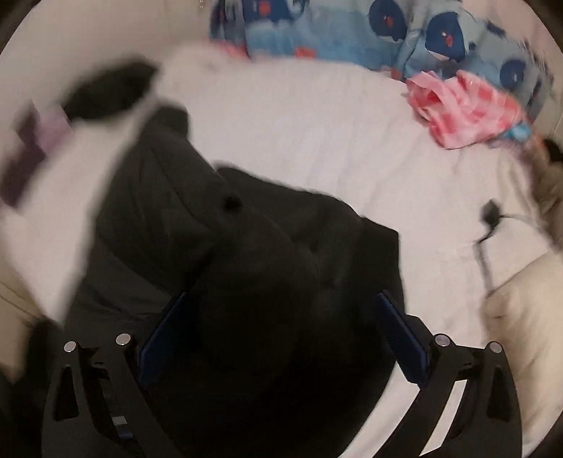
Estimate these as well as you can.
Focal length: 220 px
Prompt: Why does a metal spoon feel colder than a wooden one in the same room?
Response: Metal conducts heat away from your hand faster than wood does.

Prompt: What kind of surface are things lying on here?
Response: A white bed sheet

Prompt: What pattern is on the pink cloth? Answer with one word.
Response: Checked

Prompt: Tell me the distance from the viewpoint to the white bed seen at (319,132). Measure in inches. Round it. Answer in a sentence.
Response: The depth is 21in.

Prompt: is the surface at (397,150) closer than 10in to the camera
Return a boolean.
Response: False

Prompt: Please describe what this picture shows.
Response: A large, rumpled piece of black fabric lies across a pale sheet, with a black gripper at the bottom of the view. Further back there is a small pink and white cloth, and light blue fabric with dark blue shapes runs along the top. Other items at the sides are blurred or only partly in view.

